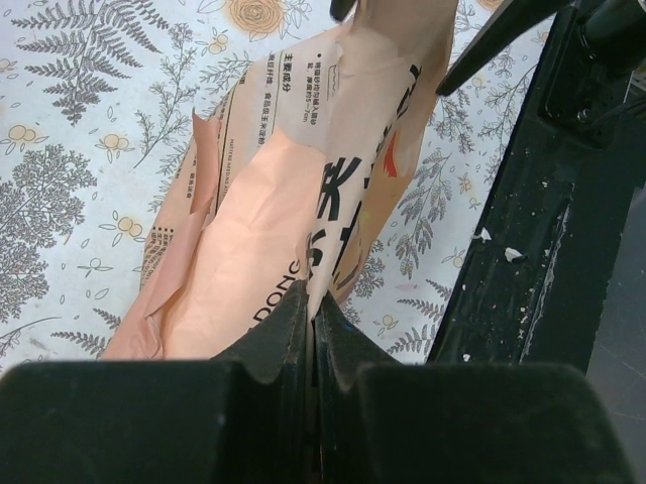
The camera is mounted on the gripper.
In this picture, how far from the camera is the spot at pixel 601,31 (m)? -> approx. 0.343 metres
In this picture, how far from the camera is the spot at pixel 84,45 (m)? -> approx. 0.284 metres
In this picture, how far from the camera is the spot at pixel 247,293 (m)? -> approx. 0.152 metres
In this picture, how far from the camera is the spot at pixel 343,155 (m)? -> approx. 0.127 metres
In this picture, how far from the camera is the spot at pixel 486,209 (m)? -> approx. 0.321 metres
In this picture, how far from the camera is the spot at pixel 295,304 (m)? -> approx. 0.116 metres
